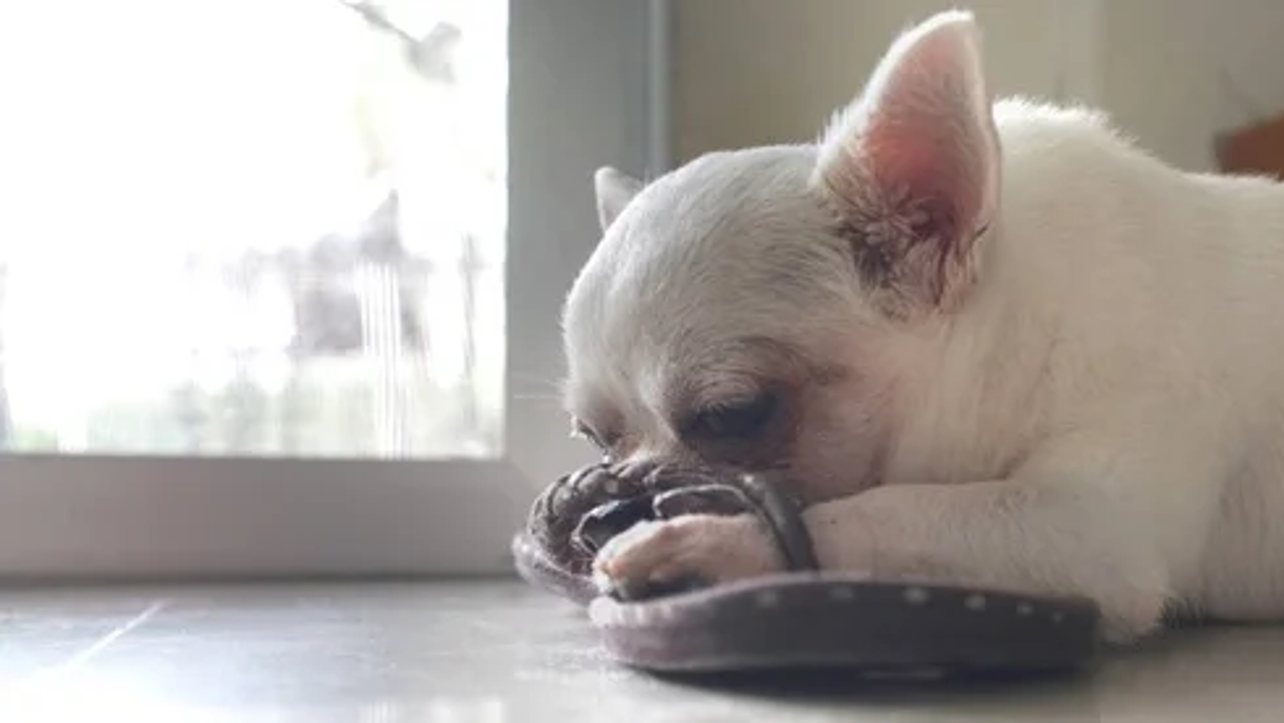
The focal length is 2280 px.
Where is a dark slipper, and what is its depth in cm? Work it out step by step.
Position in the image: (787, 601)
Edges: (514, 548), (1096, 653)
Size in the image = √((1096 − 514)² + (653 − 548)²) = 591 px
Physical size ≈ 17.0 cm
Depth = focal length × physical size ÷ size in the image = 2280 × 17.0 ÷ 591 = 65.6 cm
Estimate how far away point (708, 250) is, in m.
0.75
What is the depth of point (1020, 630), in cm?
66.4
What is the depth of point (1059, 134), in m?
0.82
